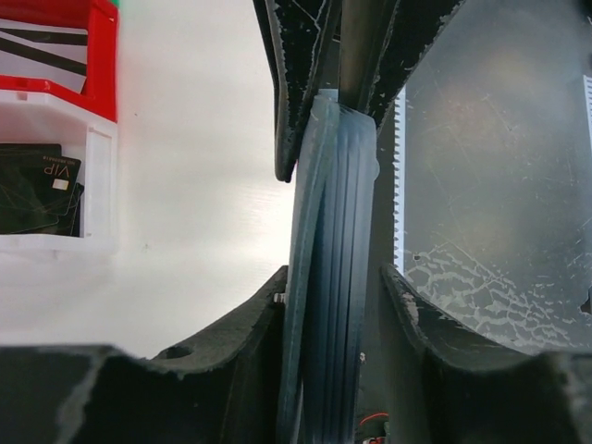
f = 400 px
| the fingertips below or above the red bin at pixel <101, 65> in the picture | below |
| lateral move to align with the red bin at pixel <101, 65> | left by 21 cm |
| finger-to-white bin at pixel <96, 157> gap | 29 cm |
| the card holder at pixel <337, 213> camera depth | 8 cm |
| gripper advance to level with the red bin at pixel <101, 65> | 26 cm |
